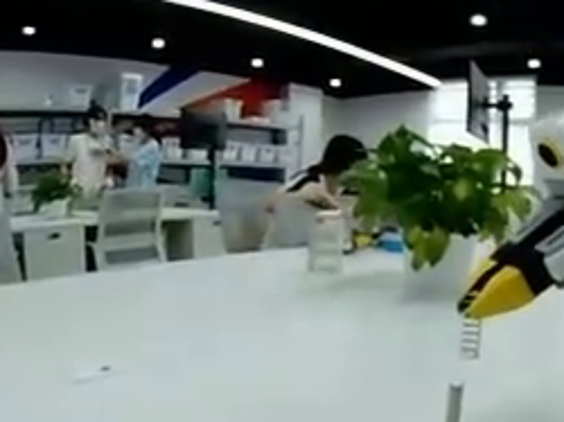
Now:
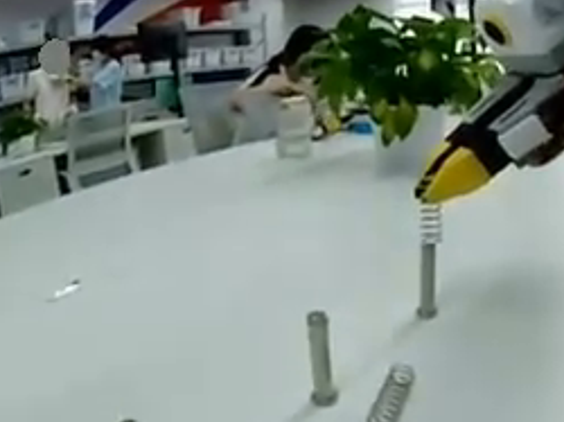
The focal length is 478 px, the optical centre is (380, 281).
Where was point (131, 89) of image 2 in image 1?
[167, 172]
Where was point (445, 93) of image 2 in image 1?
[477, 222]
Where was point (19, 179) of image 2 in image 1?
[47, 242]
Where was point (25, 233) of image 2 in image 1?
[58, 303]
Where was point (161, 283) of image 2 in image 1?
[192, 384]
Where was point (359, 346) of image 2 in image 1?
out of view
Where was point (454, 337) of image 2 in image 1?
out of view
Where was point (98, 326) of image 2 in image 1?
[128, 417]
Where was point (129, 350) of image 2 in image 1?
out of view
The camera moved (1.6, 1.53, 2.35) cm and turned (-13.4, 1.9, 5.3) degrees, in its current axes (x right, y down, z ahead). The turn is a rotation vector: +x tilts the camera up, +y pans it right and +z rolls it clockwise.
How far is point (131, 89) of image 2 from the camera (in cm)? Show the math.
In image 1: (167, 172)
Lens distortion: too large to triangulate
Depth by eye ≈ 433.1 cm
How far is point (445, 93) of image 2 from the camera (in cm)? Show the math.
In image 1: (477, 222)
Lens distortion: too large to triangulate
Depth by eye ≈ 83.1 cm
